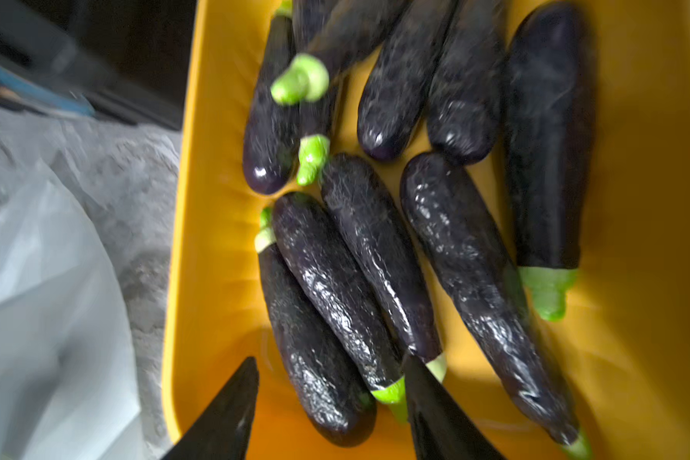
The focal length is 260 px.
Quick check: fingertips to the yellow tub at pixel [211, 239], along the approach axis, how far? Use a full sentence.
The gripper's remaining advance to be level with the yellow tub at pixel [211, 239] is 9.8 centimeters.

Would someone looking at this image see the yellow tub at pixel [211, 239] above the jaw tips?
Yes.

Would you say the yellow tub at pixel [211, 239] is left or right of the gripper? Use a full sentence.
In the photo, the yellow tub at pixel [211, 239] is found to the left of the gripper.

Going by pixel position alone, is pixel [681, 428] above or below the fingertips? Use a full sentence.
Pixel [681, 428] appears below the fingertips in the frame.

